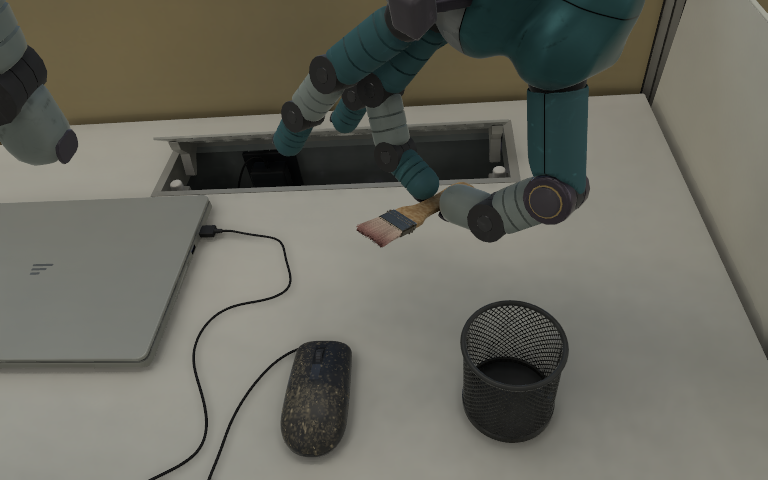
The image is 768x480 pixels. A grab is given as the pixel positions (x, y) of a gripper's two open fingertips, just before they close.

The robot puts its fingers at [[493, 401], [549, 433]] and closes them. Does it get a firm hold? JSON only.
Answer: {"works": false, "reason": "finger_hits_object"}

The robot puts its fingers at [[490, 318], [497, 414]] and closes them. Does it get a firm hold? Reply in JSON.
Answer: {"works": true}

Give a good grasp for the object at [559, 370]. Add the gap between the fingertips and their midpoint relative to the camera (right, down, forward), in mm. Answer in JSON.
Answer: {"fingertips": [[542, 367], [578, 373]], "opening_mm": 28, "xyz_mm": [142, 105, 458]}

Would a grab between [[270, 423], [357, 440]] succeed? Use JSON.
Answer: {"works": true}

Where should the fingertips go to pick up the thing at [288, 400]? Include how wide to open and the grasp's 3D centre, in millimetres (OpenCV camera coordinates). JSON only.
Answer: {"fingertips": [[278, 398], [360, 399]], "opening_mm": 77, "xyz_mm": [-60, 147, 526]}

